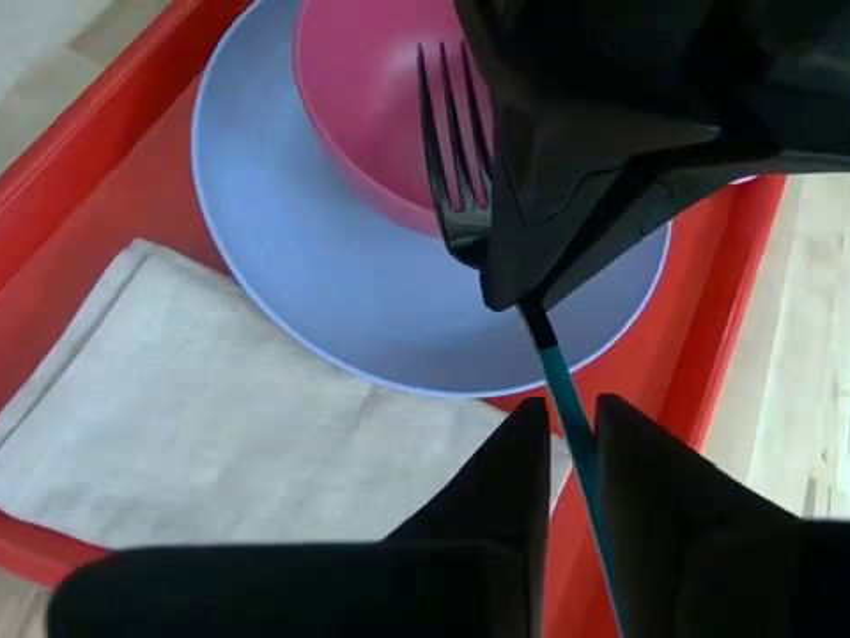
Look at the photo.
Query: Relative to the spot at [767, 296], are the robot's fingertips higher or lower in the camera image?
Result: lower
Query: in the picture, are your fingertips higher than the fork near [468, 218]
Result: no
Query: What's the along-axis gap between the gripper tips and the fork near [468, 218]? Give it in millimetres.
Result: approximately 61 mm
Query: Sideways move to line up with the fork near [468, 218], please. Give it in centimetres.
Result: 2.3 cm left
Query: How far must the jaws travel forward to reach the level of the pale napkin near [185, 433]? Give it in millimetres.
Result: approximately 119 mm
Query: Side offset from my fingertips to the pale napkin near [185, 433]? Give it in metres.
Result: 0.153 m left
